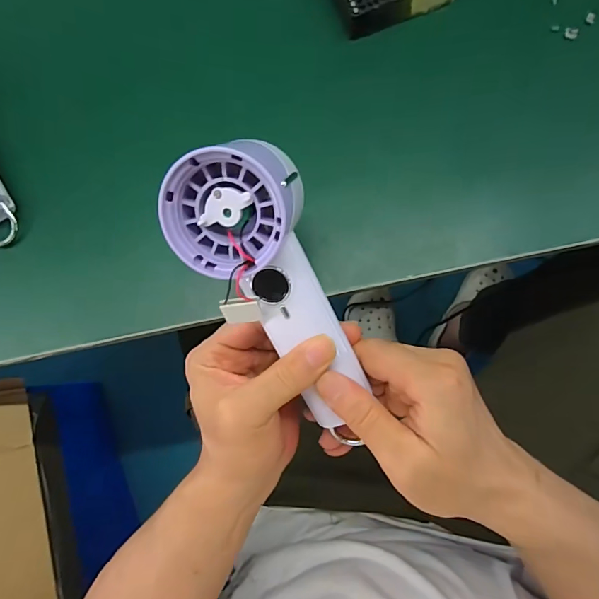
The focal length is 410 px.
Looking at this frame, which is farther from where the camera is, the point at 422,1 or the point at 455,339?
the point at 455,339

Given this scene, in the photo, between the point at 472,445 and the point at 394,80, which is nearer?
the point at 472,445

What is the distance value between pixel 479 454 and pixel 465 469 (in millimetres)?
13

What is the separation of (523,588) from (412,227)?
0.28m

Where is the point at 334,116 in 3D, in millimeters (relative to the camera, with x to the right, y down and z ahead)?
(30, -161, 368)

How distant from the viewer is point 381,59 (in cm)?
36.8

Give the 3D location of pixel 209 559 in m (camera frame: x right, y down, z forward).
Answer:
(-0.062, 0.180, 0.281)

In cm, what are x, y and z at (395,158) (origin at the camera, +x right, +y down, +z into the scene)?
(7.9, -11.7, 34.8)

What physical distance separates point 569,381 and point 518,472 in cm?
25.5

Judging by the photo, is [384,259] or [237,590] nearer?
[384,259]

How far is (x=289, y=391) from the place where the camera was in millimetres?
227

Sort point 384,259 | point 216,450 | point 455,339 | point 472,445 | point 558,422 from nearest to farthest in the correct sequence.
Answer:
point 472,445 < point 216,450 < point 384,259 < point 558,422 < point 455,339

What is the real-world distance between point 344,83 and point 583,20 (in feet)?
0.61

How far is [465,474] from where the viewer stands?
0.22m

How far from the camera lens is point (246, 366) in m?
0.27

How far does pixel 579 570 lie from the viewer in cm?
23.0

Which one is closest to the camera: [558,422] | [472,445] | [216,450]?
[472,445]

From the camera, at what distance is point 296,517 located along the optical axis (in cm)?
41.5

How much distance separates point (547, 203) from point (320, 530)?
1.157ft

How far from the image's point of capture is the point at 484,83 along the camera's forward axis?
1.122 ft

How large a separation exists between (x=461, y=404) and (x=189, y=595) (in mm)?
228

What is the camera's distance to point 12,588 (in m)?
0.44

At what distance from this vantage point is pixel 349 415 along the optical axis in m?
0.23
